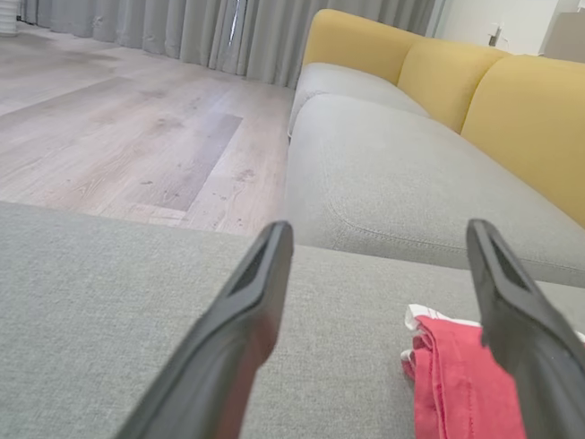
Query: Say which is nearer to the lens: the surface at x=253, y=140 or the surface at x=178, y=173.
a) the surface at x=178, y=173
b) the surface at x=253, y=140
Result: a
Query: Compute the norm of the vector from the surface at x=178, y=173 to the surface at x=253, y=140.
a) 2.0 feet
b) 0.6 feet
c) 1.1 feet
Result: a
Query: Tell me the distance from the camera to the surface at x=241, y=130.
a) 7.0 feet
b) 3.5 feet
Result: a
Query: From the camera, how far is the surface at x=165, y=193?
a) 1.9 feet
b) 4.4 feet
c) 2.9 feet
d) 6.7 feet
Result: b
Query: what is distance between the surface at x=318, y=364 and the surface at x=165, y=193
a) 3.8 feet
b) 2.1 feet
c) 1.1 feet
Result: a
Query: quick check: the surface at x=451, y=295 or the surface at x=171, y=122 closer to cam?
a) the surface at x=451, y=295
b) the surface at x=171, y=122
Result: a
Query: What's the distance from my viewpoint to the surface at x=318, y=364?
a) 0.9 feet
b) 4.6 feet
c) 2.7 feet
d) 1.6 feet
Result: a
